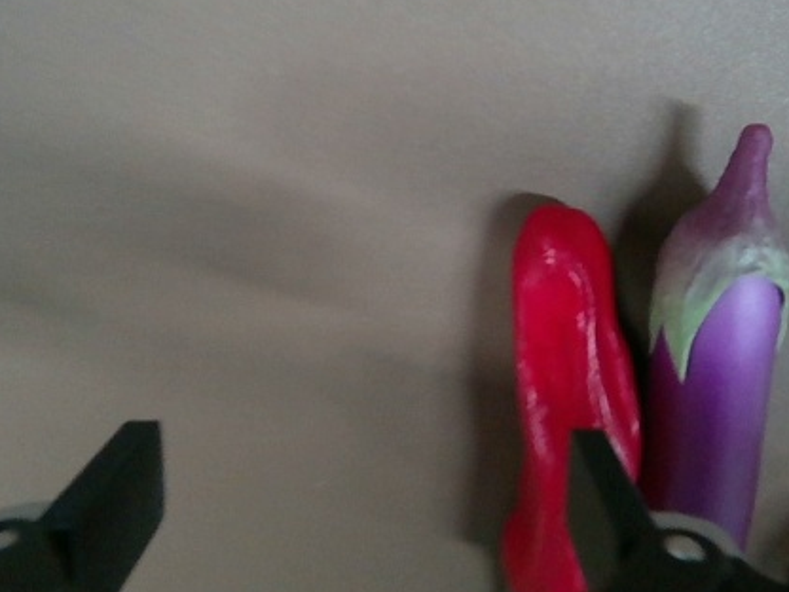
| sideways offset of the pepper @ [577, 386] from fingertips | right by 0.06 metres |
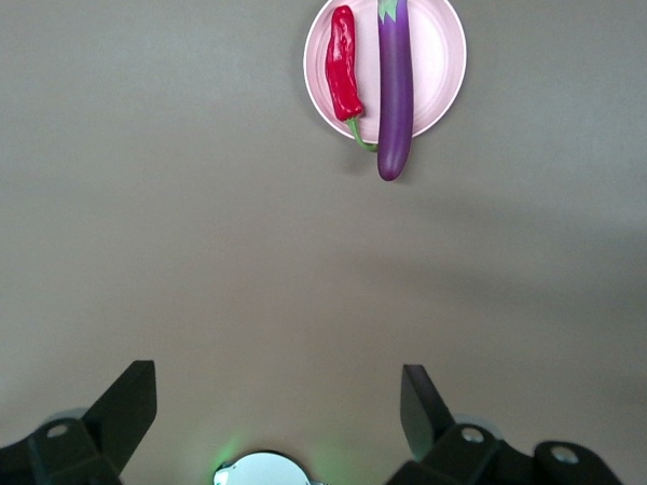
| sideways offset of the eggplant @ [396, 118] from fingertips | right by 0.12 metres |
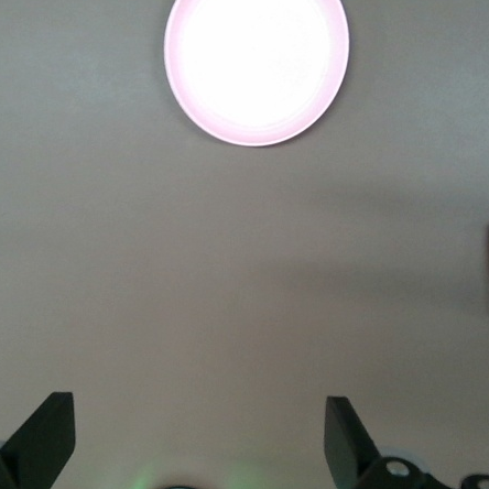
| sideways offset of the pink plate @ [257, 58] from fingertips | right by 0.04 metres |
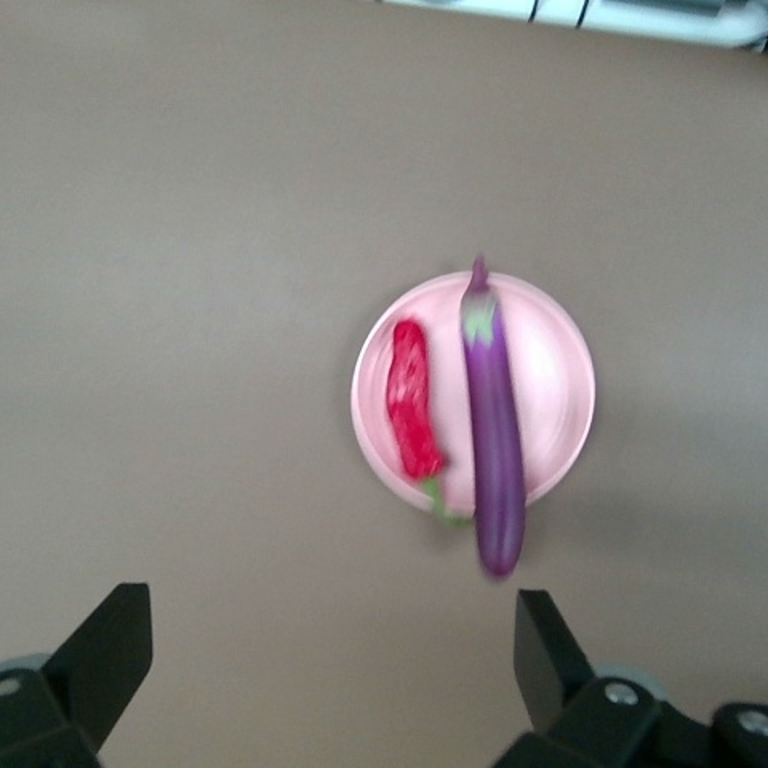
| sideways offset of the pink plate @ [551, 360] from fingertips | right by 0.16 metres |
